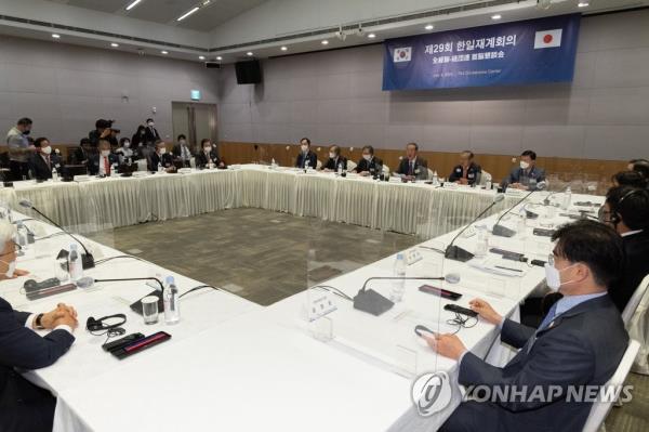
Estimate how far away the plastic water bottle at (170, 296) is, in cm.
171.9
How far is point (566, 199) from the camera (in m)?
4.348
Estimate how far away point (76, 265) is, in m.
2.137
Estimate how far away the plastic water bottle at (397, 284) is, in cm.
205.7
